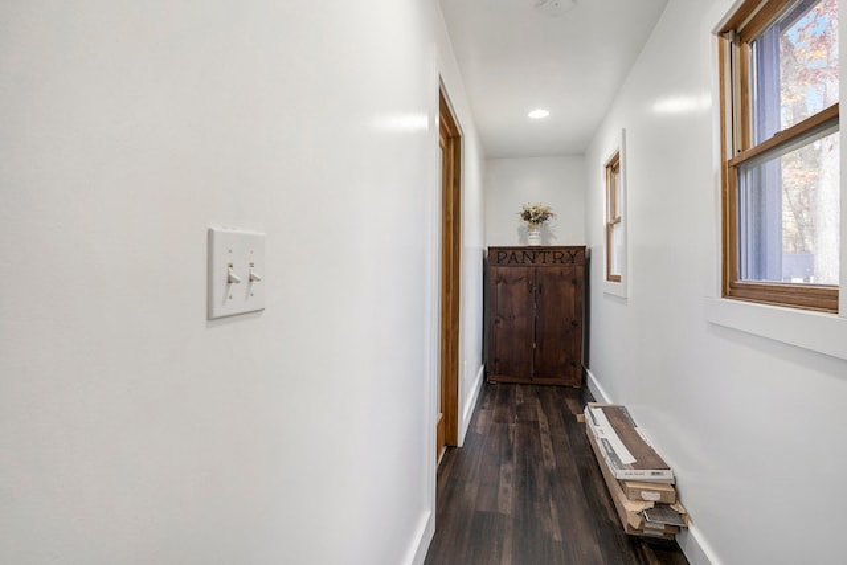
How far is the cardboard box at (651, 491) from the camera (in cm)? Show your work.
Edges: (622, 490), (676, 494)
Real size ≈ 24.5 cm
Size in the image = sqrt((676 - 622)^2 + (494 - 490)^2) = 54 px
Focal length ≈ 450 px
Depth = focal length * real size / size in the image = 450 * 24.5 / 54 = 204.2 cm
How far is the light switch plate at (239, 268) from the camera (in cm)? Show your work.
Edges: (236, 229), (235, 315)
Real size ≈ 11.7 cm
Size in the image = sqrt((236 - 235)^2 + (315 - 229)^2) = 86 px
Depth = focal length * real size / size in the image = 450 * 11.7 / 86 = 61.2 cm
